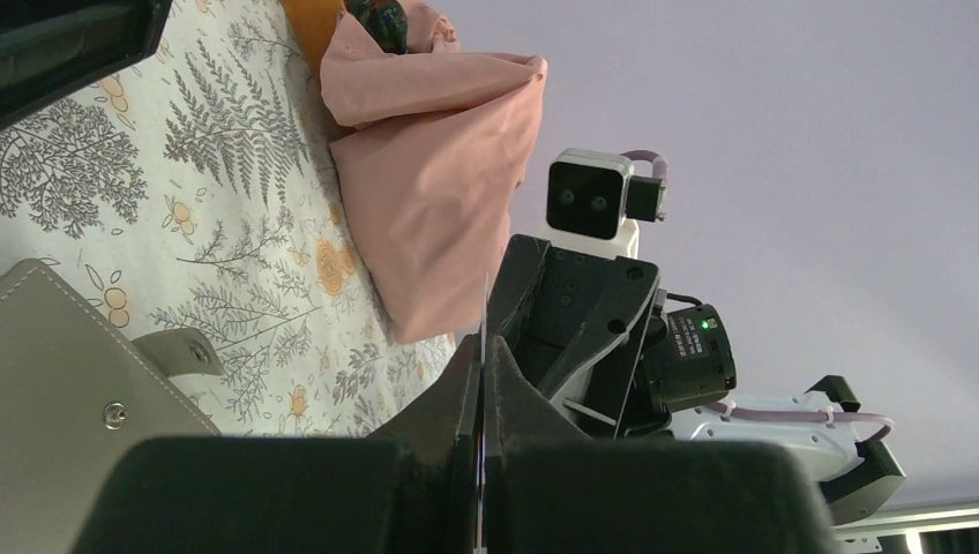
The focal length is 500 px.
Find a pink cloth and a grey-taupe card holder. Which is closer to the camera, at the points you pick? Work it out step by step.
Pink cloth: pixel (443, 106), depth ~ 38.3 cm
Grey-taupe card holder: pixel (90, 397), depth ~ 15.8 cm
Depths: 15.8 < 38.3
Closer to the camera: grey-taupe card holder
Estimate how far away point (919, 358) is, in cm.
75.0
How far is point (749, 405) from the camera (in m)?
0.40
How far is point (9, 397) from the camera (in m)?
0.14
